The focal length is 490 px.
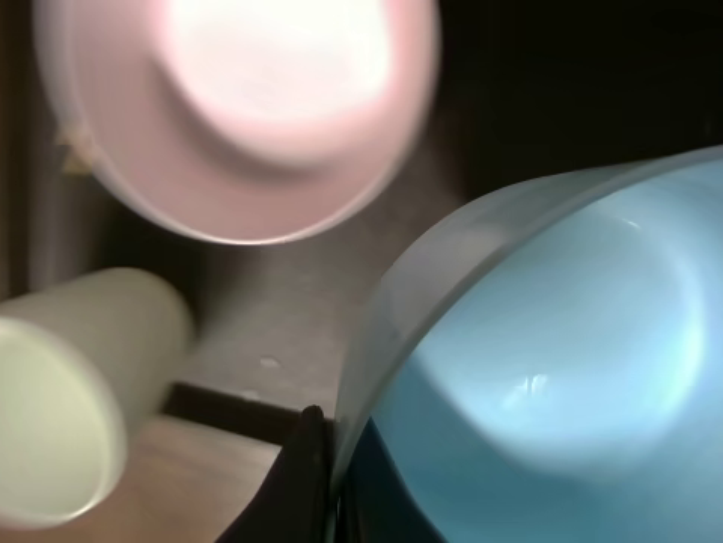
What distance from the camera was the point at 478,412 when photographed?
0.138m

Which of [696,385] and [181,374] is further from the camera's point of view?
[181,374]

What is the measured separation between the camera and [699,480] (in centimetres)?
13.2

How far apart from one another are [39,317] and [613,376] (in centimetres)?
17.2

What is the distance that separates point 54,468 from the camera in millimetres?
171

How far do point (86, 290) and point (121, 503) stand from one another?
0.488ft

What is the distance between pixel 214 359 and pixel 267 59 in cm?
13.7

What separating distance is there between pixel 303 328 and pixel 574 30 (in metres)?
0.160

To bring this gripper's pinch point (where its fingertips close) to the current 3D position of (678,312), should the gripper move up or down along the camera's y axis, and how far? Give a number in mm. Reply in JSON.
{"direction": "up", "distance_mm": 24}

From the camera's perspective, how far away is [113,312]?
0.578 feet

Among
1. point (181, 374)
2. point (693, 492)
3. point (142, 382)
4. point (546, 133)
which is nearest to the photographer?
point (693, 492)

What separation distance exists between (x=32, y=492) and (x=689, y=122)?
276 mm

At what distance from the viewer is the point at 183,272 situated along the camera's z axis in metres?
0.219

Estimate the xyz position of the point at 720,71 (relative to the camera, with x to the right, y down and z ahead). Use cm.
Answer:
(12.9, -7.2, 18.4)

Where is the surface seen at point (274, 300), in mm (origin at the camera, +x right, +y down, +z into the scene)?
(-40, 13, 221)

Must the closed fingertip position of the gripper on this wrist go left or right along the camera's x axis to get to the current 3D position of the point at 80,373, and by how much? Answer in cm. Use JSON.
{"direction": "left", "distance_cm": 7.9}

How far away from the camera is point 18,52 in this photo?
0.192 m

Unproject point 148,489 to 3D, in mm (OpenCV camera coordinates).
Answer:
(-117, 119, 259)

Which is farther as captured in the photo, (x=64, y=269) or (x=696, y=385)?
(x=64, y=269)

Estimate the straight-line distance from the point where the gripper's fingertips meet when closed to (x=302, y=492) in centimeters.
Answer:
3.4

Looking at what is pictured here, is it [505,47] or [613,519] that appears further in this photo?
[505,47]

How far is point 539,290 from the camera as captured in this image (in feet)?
0.422

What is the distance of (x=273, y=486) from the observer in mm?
63

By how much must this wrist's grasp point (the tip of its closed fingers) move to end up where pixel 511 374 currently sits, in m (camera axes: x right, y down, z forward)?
(0.047, -0.006, 0.042)

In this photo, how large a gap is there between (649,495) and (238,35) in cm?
20.3

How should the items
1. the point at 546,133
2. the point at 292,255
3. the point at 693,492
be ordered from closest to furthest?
the point at 693,492, the point at 546,133, the point at 292,255

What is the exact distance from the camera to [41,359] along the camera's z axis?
6.20 inches
